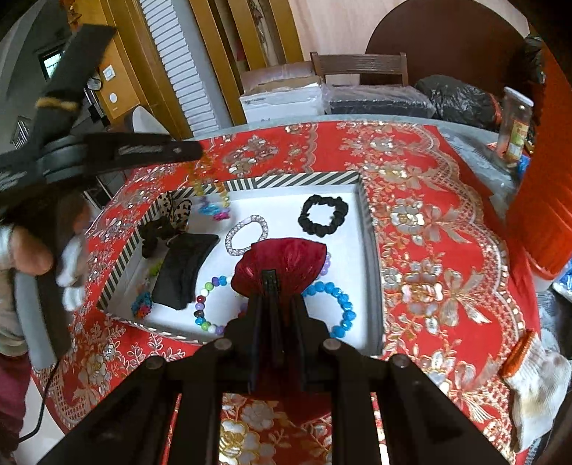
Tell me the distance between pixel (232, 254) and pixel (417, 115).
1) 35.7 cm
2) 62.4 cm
2)
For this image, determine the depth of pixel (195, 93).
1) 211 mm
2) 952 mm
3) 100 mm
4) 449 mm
2)
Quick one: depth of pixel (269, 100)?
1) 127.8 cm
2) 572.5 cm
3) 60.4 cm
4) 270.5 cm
3)
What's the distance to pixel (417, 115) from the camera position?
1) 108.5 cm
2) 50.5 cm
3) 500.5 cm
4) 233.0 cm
2)
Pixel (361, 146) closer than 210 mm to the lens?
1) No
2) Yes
1)
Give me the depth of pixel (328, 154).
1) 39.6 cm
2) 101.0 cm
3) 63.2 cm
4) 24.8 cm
1)
